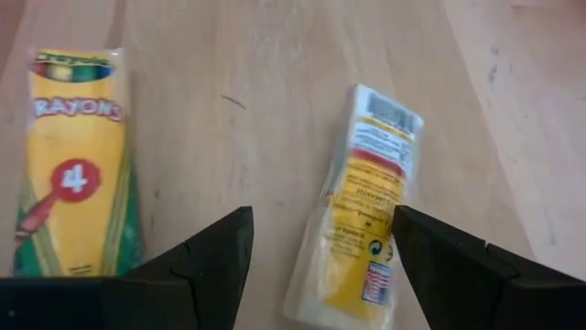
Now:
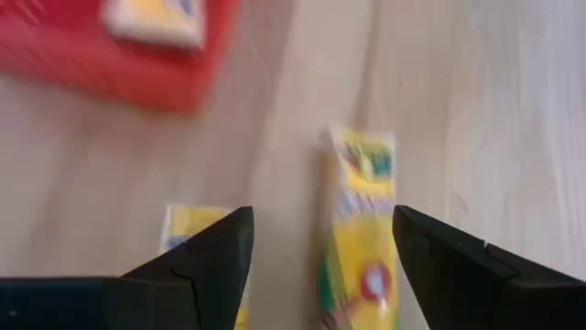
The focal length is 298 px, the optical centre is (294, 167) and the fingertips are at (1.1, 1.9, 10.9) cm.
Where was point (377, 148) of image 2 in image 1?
[87, 58]
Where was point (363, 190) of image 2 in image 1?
[56, 95]
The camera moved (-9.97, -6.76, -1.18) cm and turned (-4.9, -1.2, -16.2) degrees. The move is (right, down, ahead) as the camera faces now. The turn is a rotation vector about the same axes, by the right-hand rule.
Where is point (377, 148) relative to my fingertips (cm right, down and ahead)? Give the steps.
In image 1: (87, 58)
Lens distortion: small
Without the rotation = (87, 58) rotated by (4.9, 1.2, 16.2) degrees = (130, -25)
Parallax in x = 130 - 377 = -247 px
Pixels from centre = 130 - 294 = -164 px
Depth = (focal length * move right - pixels from centre * move ahead) / parallax = (298 * (-9.97) - (-164) * (-1.18)) / (-247) = (-2971.06 - 193.52) / (-247) = -3164.58 / (-247) = 12.8 cm
Right of the camera = (x - centre x) * depth / focal length = (377 - 294) * 12.8 / 298 = 3.6 cm
Down from the camera = (y - centre y) * depth / focal length = (148 - 167) * 12.8 / 298 = -0.8 cm
Offset = (right, down, depth) - fingertips = (3.6, -0.8, 12.8) - (1.1, 1.9, 10.9) = (2.5, -2.7, 1.9) cm
If I closed now, would that point be between the fingertips? no
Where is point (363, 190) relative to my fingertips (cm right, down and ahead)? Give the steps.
In image 1: (56, 95)
Lens distortion: small
Without the rotation = (56, 95) rotated by (4.9, 1.2, 16.2) degrees = (92, 4)
Parallax in x = 92 - 363 = -271 px
Pixels from centre = 92 - 294 = -202 px
Depth = (focal length * move right - pixels from centre * move ahead) / parallax = (298 * (-9.97) - (-202) * (-1.18)) / (-271) = (-2971.06 - 238.36) / (-271) = -3209.42 / (-271) = 11.8 cm
Right of the camera = (x - centre x) * depth / focal length = (363 - 294) * 11.8 / 298 = 2.7 cm
Down from the camera = (y - centre y) * depth / focal length = (190 - 167) * 11.8 / 298 = 0.9 cm
Offset = (right, down, depth) - fingertips = (2.7, 0.9, 11.8) - (1.1, 1.9, 10.9) = (1.6, -1.0, 0.9) cm
If I closed now, would that point be between the fingertips? maybe
